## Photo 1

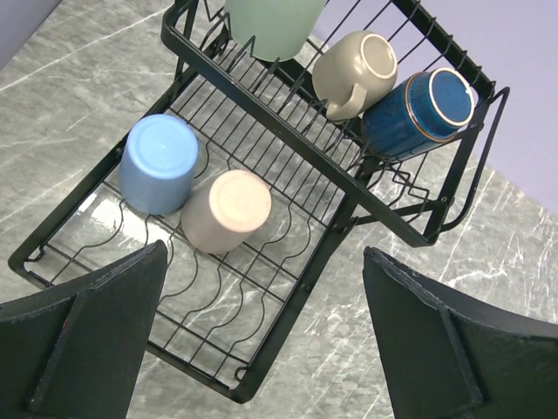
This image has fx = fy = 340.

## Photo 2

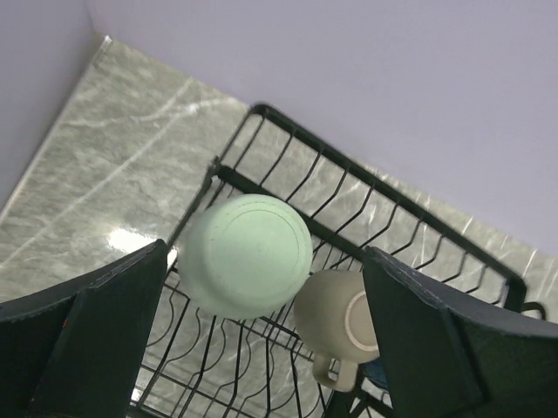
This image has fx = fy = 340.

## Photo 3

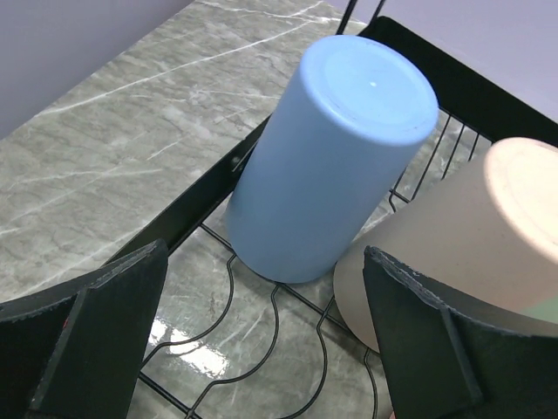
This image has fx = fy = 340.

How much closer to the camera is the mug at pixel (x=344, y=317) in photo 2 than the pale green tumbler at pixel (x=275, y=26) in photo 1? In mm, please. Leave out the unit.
42
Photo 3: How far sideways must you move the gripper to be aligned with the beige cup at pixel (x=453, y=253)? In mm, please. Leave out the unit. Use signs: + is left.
-78
